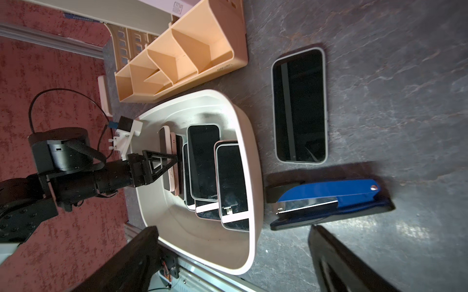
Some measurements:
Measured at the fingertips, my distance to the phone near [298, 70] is 224 millimetres.
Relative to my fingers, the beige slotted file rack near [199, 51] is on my left.
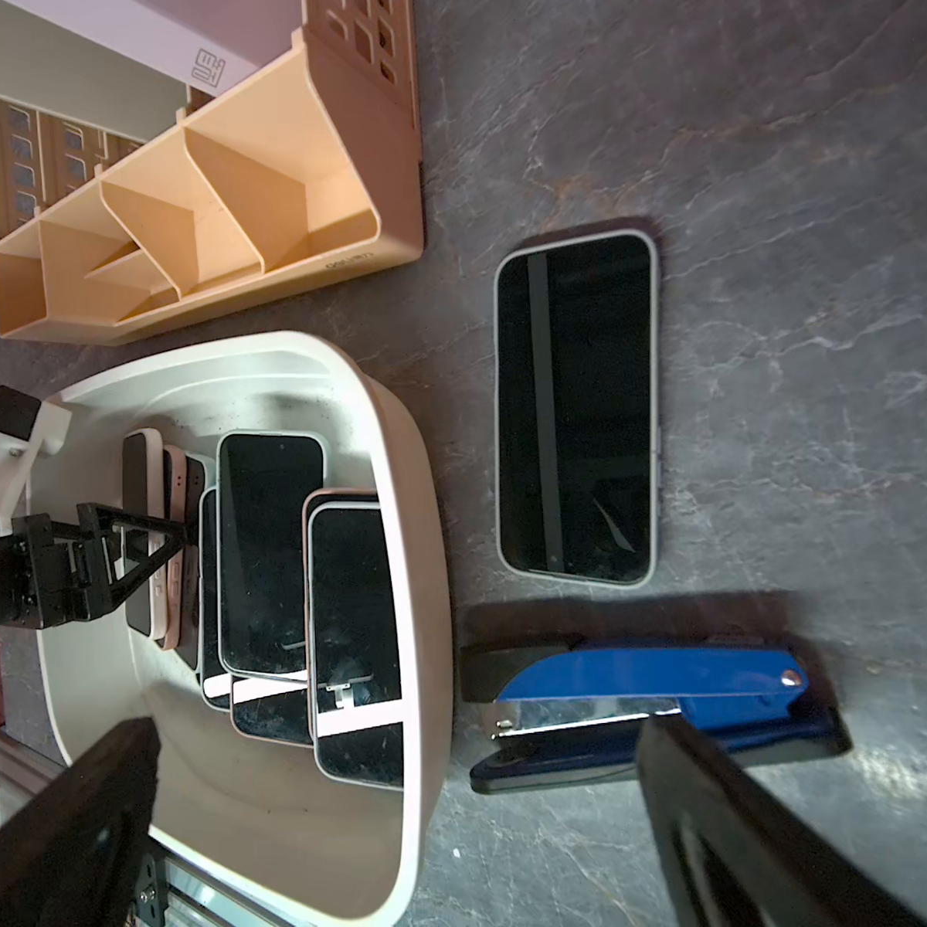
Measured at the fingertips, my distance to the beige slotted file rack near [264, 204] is 287 millimetres.
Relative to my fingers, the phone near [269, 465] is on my left.
